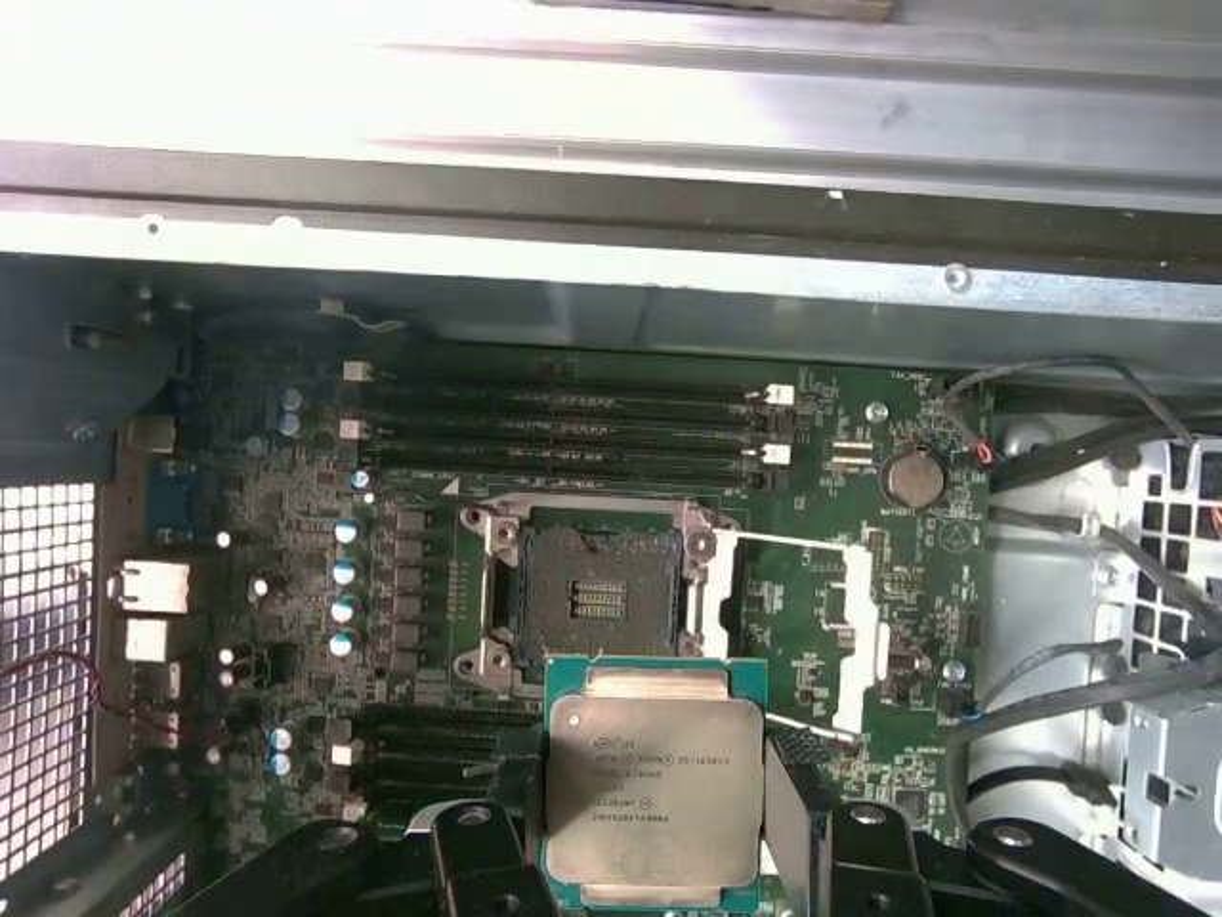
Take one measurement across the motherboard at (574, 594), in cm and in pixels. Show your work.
True size ≈ 28.8 cm
Edge pixels: (219, 599), (985, 590)
Size in the image = √((985 − 219)² + (599 − 590)²) = 766 px
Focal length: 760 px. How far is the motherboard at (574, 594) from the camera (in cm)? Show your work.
Depth = focal length × true size ÷ size in the image = 760 × 28.8 ÷ 766 = 28.6 cm
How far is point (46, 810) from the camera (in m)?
0.228
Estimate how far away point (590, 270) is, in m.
0.131
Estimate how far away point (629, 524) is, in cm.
28.1
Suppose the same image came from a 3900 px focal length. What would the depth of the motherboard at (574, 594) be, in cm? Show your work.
Depth = focal length × true size ÷ size in the image = 3900 × 28.8 ÷ 766 = 146.6 cm
